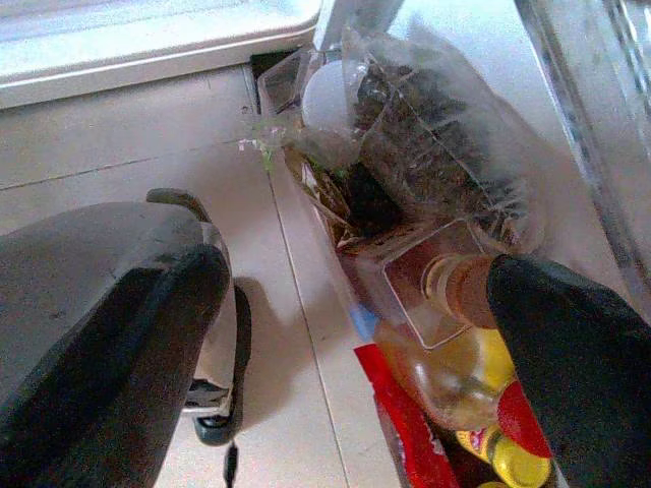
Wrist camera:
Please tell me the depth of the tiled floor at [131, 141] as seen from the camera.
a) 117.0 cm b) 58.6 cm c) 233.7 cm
b
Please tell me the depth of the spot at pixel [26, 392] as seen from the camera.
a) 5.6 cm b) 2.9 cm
a
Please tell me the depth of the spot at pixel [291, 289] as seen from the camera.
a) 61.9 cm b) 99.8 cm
a
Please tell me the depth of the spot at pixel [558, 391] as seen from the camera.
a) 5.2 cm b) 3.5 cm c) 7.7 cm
c
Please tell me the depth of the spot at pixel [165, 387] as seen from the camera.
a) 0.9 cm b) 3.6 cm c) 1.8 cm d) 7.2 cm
d
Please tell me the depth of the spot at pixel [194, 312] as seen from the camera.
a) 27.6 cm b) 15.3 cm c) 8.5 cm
c
